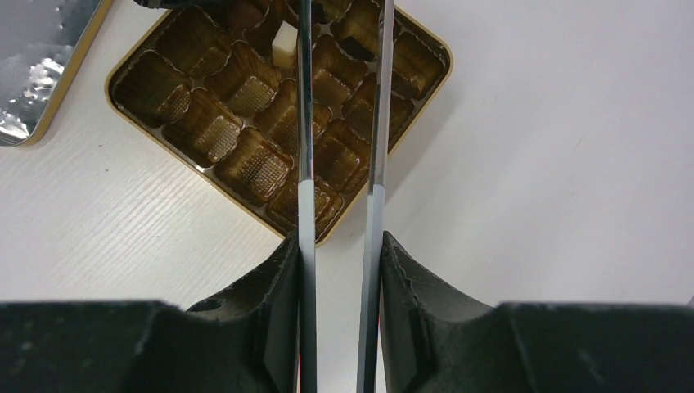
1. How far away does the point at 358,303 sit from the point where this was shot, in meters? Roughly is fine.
Its depth is about 0.29 meters.
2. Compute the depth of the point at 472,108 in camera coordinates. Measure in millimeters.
Around 313 millimeters.
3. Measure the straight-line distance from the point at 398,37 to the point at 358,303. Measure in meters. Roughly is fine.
approx 0.21 meters
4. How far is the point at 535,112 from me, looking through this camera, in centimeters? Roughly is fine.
Its depth is about 32 centimeters.
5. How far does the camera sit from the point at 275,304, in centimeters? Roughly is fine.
About 8 centimeters from the camera.
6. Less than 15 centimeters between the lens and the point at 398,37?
no
